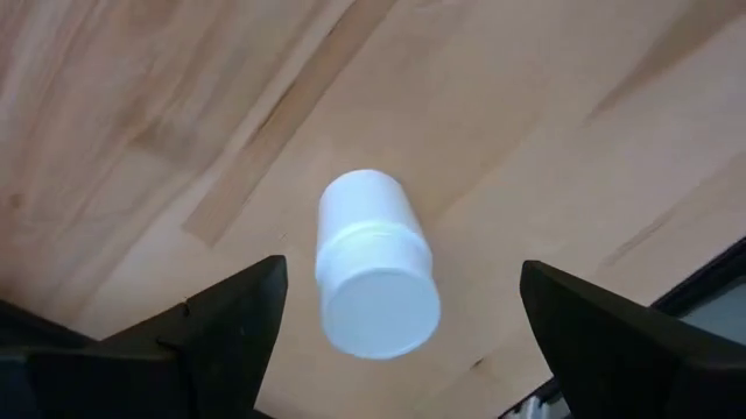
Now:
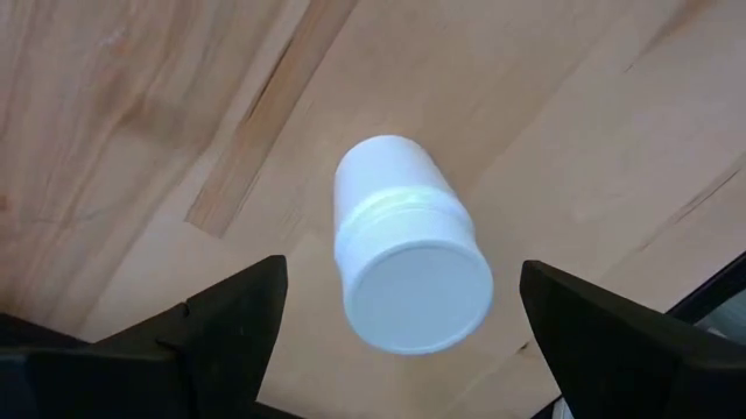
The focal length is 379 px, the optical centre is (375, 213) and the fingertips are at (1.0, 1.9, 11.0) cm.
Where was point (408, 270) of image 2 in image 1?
[375, 290]
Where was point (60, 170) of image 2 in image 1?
[74, 176]
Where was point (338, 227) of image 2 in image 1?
[320, 247]
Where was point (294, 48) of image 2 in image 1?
[296, 89]
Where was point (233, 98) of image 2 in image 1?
[238, 126]
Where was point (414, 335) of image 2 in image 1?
[378, 343]
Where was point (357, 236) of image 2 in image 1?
[336, 258]
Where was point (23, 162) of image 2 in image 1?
[43, 167]
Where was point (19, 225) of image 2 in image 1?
[29, 221]
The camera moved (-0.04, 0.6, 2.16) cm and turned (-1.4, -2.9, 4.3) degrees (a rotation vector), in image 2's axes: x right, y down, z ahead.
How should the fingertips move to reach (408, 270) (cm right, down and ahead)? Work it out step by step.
In image 1: (375, 290)
Lens distortion: small
Corrected for the turn = (375, 290) rotated by (1.4, 2.9, -4.3) degrees = (400, 280)
Parallax in y = 280 - 270 = 10 px
Pixels from centre = 280 - 213 = 67 px
Depth = (focal length × move down - pixels from centre × move ahead) / parallax = (379 × 0.6 - 67 × 2.16) / 10 = (227.4 - 144.72) / 10 = 82.68 / 10 = 8.3 cm
Right of the camera = (x - centre x) × depth / focal length = (408 - 375) × 8.3 / 379 = 0.7 cm
Down from the camera = (y - centre y) × depth / focal length = (270 - 213) × 8.3 / 379 = 1.2 cm
Offset = (right, down, depth) - fingertips = (0.7, 1.2, 8.3) - (1.0, 1.9, 11.0) = (-0.3, -0.7, -2.7) cm
Between the fingers? maybe
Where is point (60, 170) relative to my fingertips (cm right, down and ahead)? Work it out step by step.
In image 1: (74, 176)
Lens distortion: small
Corrected for the turn = (74, 176) rotated by (1.4, 2.9, -4.3) degrees = (101, 189)
Parallax in x = 101 - 60 = 41 px
Pixels from centre = 101 - 375 = -274 px
Depth = (focal length × move right - pixels from centre × move ahead) / parallax = (379 × (-0.04) - (-274) × 2.16) / 41 = (-15.16 - (-591.84)) / 41 = 576.68 / 41 = 14.1 cm
Right of the camera ≈ -11.9 cm
Down from the camera ≈ -1.6 cm
Offset = (right, down, depth) - fingertips = (-11.9, -1.6, 14.1) - (1.0, 1.9, 11.0) = (-12.9, -3.5, 3.1) cm
Between the fingers? no
